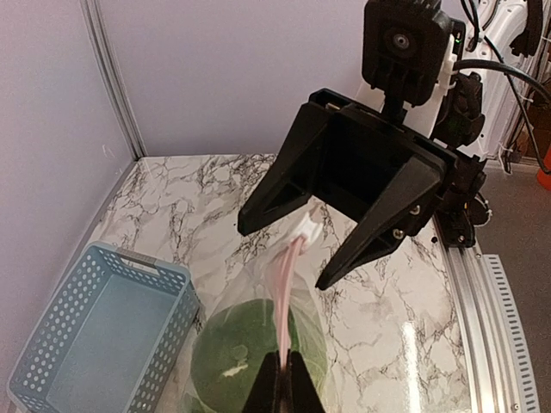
The camera is separated from pixel (244, 43) by 0.54 metres.
The camera is separated from pixel (53, 278) by 0.46 metres.
The camera is separated from pixel (193, 325) by 0.40 metres.
The camera is separated from pixel (309, 385) by 0.07 metres.
The camera is separated from pixel (83, 346) by 0.37 metres.
The camera is separated from pixel (453, 326) by 0.37 metres.
Pixel (432, 316) is at a depth of 0.38 metres.
